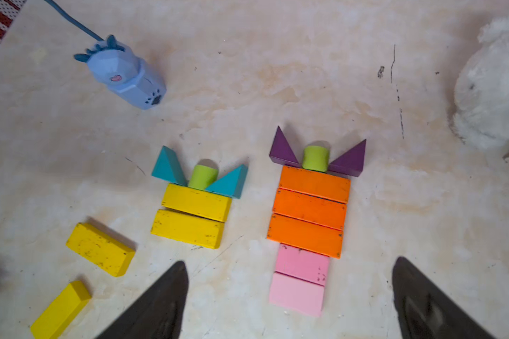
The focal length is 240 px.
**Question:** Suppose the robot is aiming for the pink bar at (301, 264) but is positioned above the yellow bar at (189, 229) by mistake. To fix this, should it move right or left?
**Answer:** Right

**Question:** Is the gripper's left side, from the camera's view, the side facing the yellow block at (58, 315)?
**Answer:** Yes

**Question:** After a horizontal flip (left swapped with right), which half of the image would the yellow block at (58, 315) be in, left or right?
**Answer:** Right

